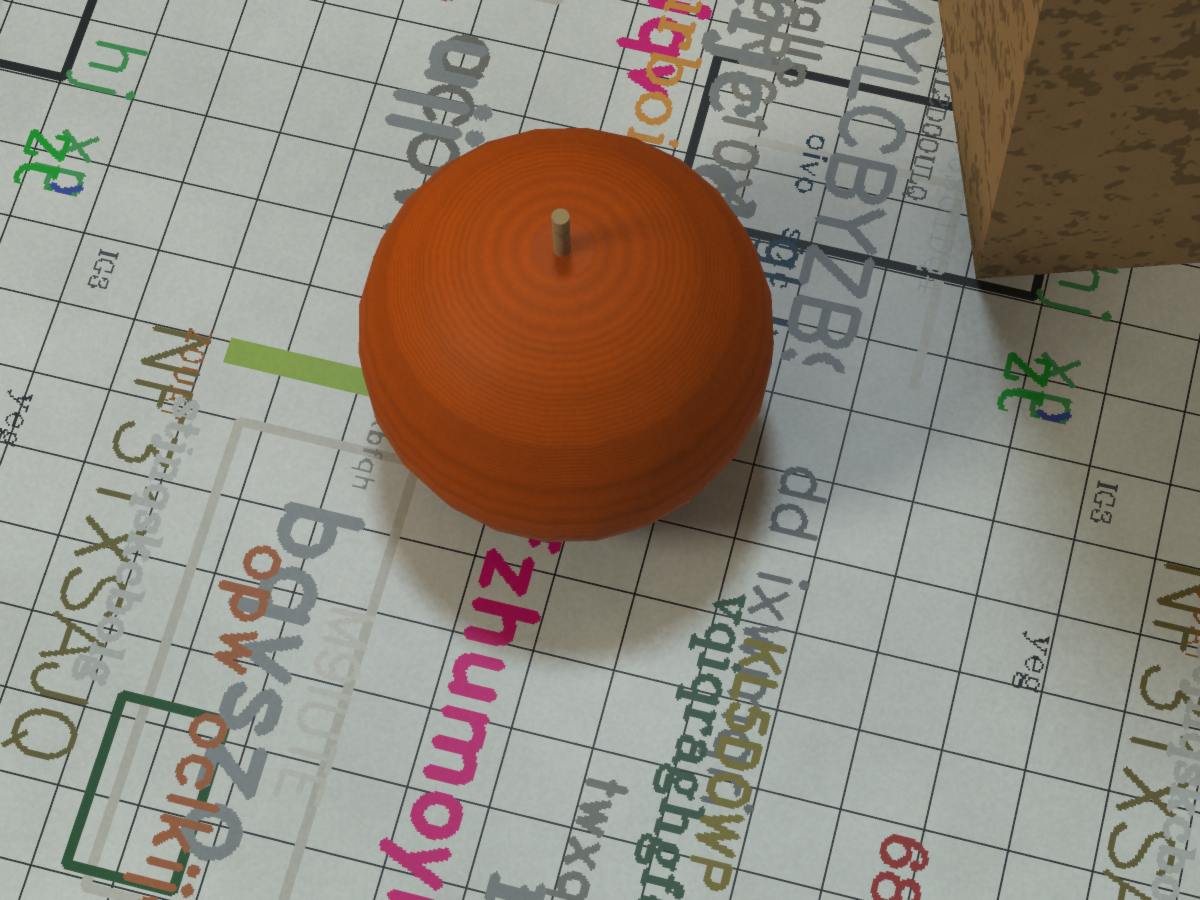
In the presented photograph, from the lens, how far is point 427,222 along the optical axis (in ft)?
1.41

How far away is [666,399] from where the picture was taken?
42.3cm

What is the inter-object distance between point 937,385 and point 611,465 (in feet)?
0.24

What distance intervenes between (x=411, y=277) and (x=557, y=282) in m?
0.02

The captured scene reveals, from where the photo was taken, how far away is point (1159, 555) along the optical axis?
1.523 ft

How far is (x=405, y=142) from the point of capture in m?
0.49

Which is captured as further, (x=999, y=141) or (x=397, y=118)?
(x=397, y=118)

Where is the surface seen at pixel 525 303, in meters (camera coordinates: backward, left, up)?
(-0.420, 0.010, 0.021)

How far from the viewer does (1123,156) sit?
0.45m

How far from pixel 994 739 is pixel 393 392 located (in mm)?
106

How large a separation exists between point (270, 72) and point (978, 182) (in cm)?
12.0

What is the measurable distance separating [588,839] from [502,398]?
72 mm

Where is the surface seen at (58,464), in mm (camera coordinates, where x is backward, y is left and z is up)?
(-472, 86, -2)

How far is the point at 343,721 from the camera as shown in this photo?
1.493 ft

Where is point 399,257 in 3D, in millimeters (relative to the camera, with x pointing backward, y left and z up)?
(-432, 29, 28)

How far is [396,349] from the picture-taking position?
429 mm

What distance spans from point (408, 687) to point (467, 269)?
0.07 m

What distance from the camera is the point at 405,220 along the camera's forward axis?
0.44 metres

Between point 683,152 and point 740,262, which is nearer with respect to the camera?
point 740,262

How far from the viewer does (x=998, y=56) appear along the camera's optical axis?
44.4cm
